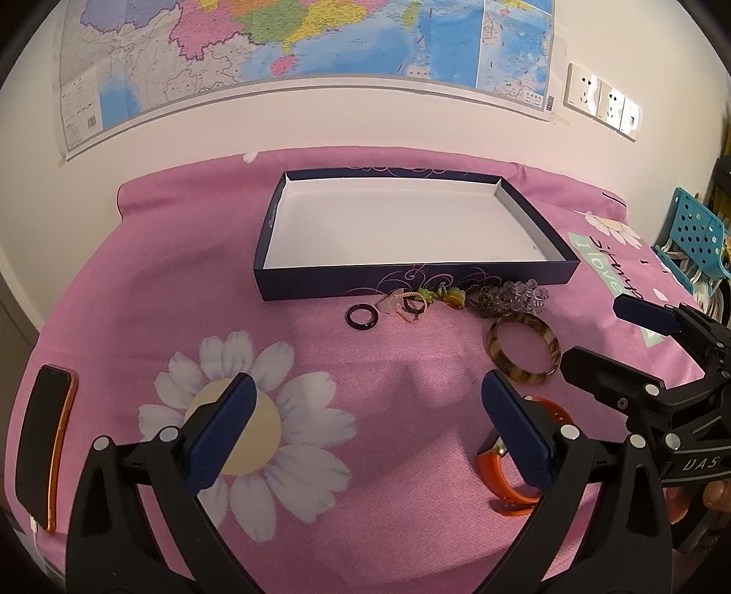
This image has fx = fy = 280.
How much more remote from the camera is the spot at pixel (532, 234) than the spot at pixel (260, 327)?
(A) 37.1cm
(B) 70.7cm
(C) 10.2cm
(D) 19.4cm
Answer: (C)
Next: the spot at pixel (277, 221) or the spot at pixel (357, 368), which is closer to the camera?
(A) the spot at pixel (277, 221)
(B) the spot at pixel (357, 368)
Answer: (B)
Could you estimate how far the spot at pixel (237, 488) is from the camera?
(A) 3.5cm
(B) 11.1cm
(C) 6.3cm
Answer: (B)
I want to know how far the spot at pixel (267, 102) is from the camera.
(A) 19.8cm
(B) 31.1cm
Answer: (B)
